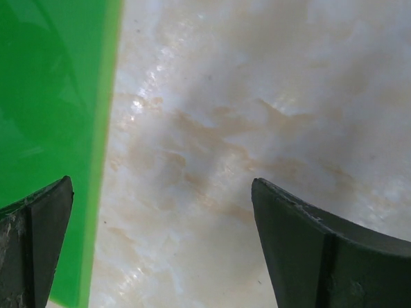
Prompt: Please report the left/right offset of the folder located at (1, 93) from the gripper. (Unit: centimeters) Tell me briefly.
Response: Something like 12.5 centimetres left.

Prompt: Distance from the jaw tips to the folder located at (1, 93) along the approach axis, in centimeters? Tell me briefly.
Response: The folder located at (1, 93): 9.7 centimetres.

